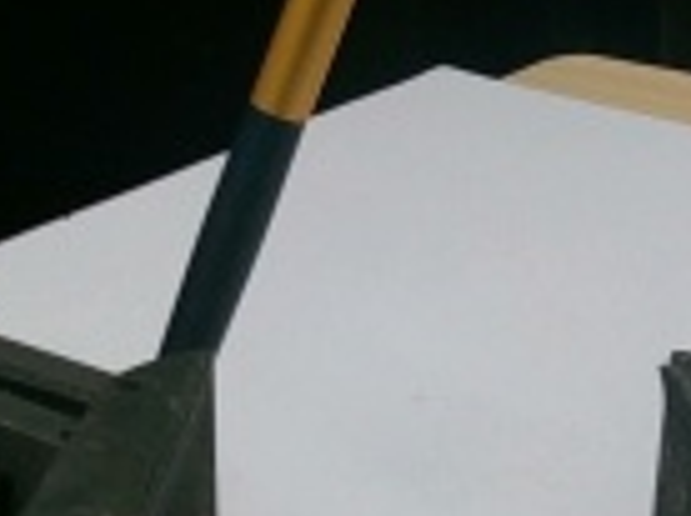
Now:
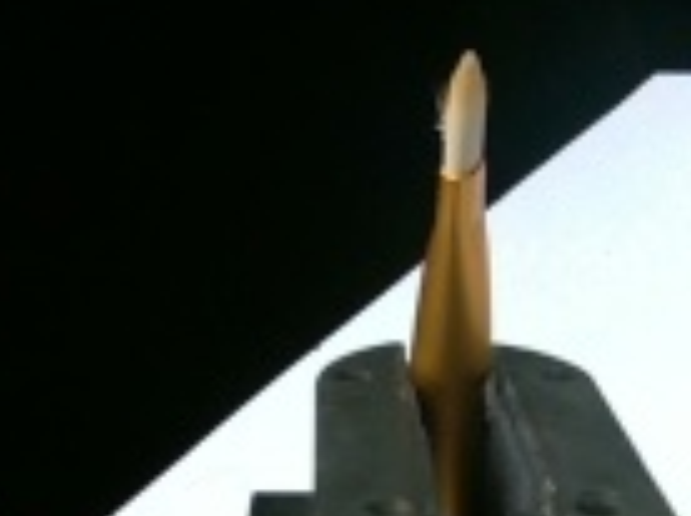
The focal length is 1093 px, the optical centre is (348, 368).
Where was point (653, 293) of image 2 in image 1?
[398, 237]
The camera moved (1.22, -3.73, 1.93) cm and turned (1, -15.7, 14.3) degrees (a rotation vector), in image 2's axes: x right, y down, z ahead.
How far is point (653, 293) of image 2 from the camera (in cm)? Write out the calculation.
In image 1: (398, 237)
Lens distortion: small
Without the rotation = (398, 237) rotated by (-1, 15.7, -14.3) degrees = (672, 203)
Parallax in y = 203 - 293 = -90 px
Pixels from centre = 203 - 368 = -165 px
Depth = (focal length × move down - pixels from centre × move ahead) / parallax = (1093 × (-3.73) - (-165) × 1.93) / (-90) = (-4076.89 - (-318.45)) / (-90) = -3758.44 / (-90) = 41.8 cm
